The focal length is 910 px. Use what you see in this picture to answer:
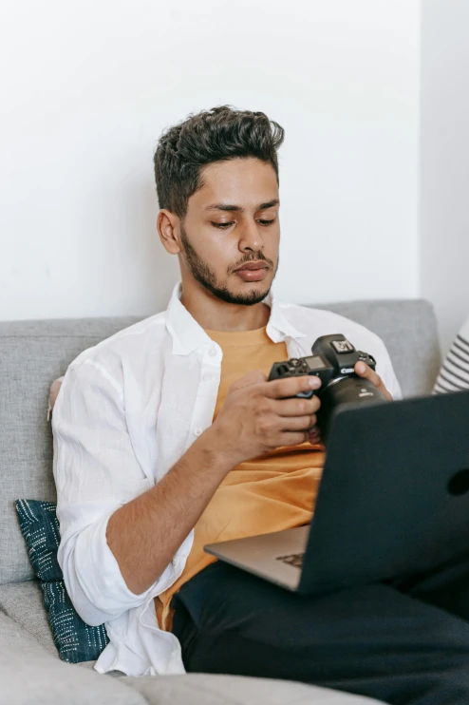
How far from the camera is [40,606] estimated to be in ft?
4.79

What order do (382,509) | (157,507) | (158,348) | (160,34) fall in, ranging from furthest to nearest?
(160,34), (158,348), (157,507), (382,509)

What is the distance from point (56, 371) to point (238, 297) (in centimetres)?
34

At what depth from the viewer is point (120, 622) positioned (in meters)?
1.38

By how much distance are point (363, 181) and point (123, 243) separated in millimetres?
653

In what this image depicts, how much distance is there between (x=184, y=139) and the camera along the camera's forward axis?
5.11 ft

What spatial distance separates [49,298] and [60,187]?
0.23 meters

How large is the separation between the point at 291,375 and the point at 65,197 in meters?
0.92

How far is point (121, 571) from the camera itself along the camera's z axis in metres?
1.28

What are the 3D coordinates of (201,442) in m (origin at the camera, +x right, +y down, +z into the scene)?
(-0.04, 0.12, 1.23)

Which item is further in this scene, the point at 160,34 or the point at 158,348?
the point at 160,34

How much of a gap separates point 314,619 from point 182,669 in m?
0.28

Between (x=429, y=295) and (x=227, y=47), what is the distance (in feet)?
2.59

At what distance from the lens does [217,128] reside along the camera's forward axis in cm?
154

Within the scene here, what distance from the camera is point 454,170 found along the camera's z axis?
85.6 inches

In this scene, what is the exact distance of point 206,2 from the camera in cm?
198

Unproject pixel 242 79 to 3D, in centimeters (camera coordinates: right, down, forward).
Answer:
(2, -61, 205)

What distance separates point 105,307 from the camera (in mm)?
1926

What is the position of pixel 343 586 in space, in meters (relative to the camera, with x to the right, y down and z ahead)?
(0.13, 0.27, 1.07)

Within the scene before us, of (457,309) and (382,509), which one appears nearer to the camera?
(382,509)

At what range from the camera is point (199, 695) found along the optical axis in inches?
37.4

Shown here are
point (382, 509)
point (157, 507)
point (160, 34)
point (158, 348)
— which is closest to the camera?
point (382, 509)

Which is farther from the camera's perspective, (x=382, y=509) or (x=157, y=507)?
(x=157, y=507)
